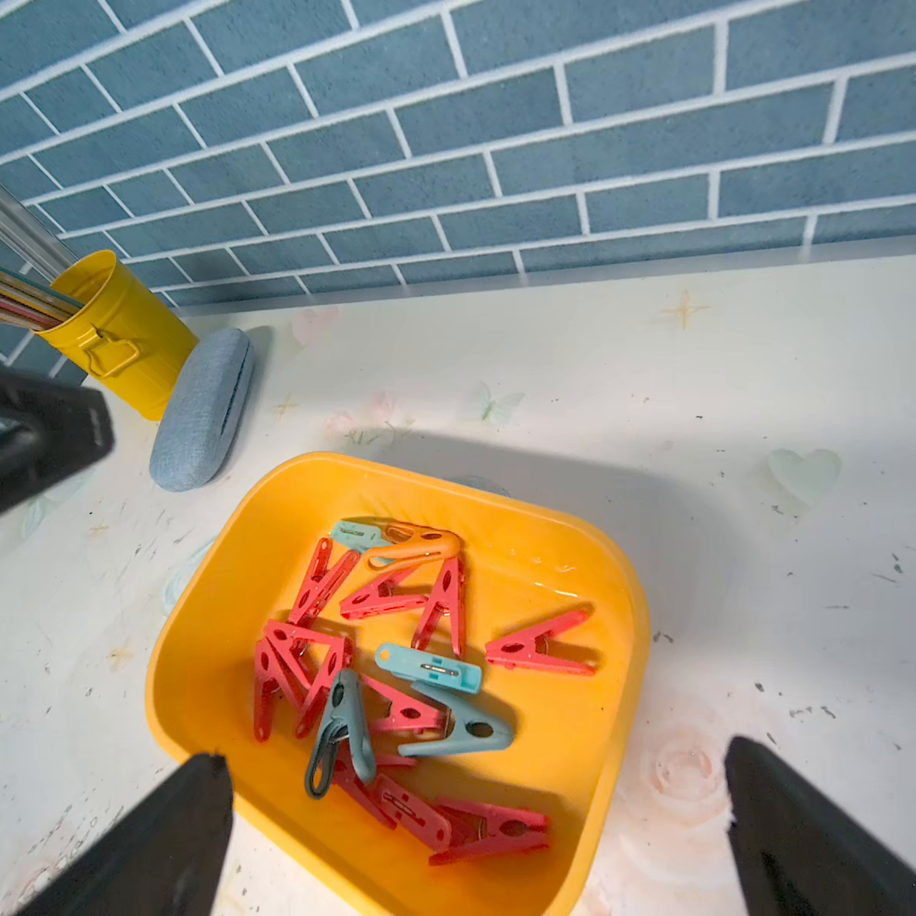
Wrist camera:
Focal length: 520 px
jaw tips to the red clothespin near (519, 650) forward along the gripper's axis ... 14.4 centimetres.
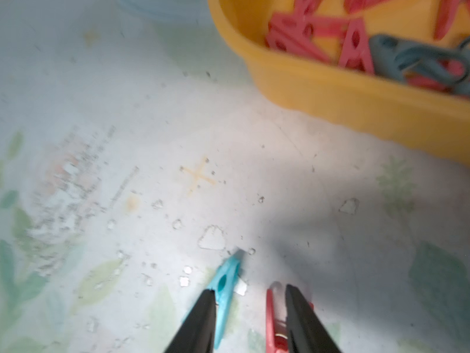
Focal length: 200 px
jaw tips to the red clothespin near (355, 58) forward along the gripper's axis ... 8.7 centimetres.
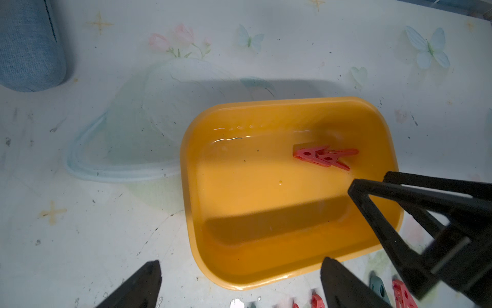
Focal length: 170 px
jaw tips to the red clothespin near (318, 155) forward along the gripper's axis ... 15.5 centimetres.
